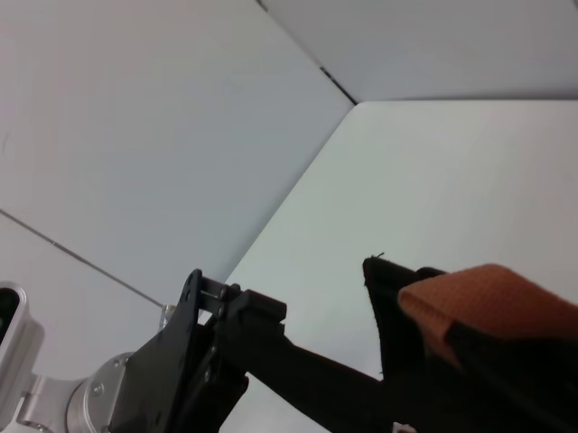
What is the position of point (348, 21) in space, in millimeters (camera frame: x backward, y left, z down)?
(-611, -59, -219)

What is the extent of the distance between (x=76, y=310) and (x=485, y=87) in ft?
1.761

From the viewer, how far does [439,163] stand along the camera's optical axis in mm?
568

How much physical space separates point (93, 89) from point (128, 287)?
0.811ft

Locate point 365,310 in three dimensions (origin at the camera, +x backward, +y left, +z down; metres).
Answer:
(-0.512, -0.066, 0.087)

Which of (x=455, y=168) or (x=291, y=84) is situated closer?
(x=455, y=168)

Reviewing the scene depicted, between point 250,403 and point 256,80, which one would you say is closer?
point 250,403

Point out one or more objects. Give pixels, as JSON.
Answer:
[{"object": "strap", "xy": [488, 298]}]

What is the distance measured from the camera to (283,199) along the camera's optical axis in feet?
2.561

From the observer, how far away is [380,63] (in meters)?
0.648

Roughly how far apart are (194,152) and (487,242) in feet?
1.297

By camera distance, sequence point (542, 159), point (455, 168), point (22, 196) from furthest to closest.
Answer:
point (22, 196)
point (455, 168)
point (542, 159)

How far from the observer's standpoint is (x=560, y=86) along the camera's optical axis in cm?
49.5

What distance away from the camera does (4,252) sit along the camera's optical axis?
625 millimetres

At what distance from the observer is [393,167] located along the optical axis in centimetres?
62.2

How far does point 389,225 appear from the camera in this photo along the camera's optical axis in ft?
1.848

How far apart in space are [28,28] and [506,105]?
19.95 inches

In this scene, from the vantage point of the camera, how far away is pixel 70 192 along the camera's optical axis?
64.5 centimetres
